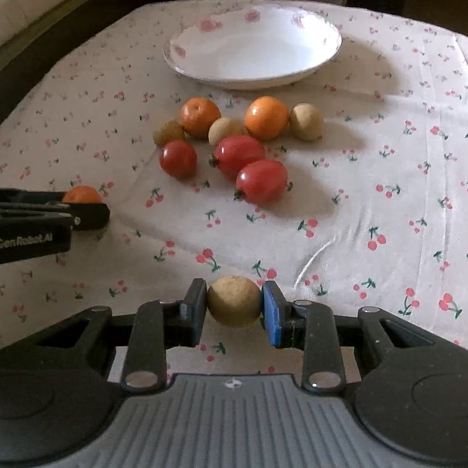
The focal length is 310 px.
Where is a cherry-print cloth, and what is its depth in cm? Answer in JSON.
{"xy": [409, 212], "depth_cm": 19.6}
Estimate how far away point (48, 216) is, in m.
0.130
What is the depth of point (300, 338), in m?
0.095
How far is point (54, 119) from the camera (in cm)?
30.7
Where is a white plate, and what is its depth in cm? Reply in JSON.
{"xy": [258, 46], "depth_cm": 32.1}
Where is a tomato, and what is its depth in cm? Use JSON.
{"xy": [235, 151], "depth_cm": 21.5}
